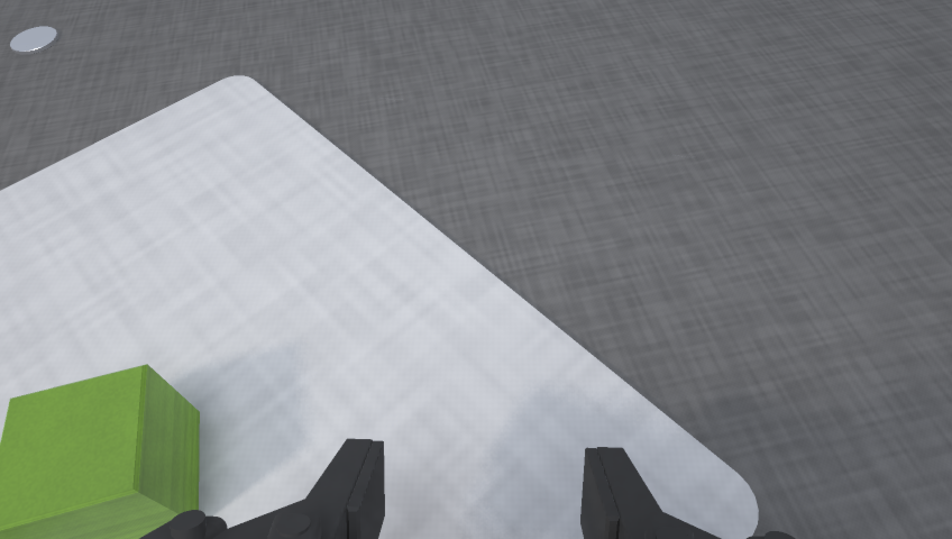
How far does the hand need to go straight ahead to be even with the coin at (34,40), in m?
I'd say 0.185 m.

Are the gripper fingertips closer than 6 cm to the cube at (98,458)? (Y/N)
N

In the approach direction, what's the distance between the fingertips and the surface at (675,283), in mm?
77 mm or so.

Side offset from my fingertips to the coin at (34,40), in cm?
My estimate is 21.8 cm left.

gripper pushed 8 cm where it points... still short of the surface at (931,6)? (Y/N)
Y

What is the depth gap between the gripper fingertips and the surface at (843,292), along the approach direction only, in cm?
The surface at (843,292) is 7.4 cm ahead.

